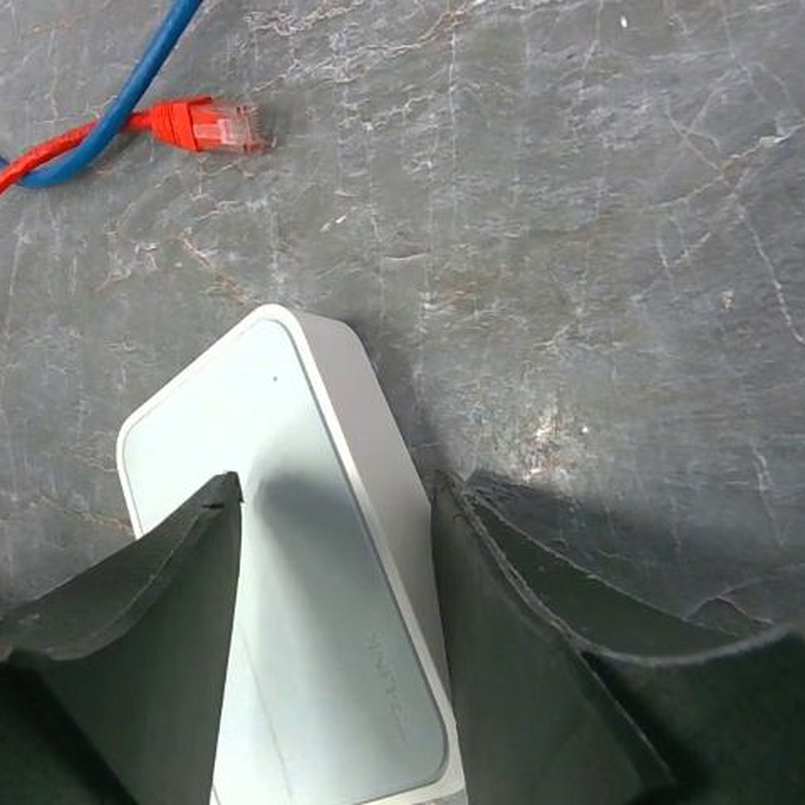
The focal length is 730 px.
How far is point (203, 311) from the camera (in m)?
0.20
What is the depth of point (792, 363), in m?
0.12
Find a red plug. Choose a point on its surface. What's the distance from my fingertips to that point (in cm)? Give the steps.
Where the fingertips would meet: pixel (336, 488), depth ≈ 14.9 cm
Red plug: pixel (195, 124), depth ≈ 19.4 cm
Forward = object depth − fingertip depth = 19.4 − 14.9 = 4.5 cm
Right of the fingertips ≈ -3.8 cm
Down from the fingertips ≈ -9.2 cm
Straight-line distance = √(forward² + right² + down²) = √(4.5² + (-3.8)² + (-9.2)²) = 10.9 cm
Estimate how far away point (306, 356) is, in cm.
15.0
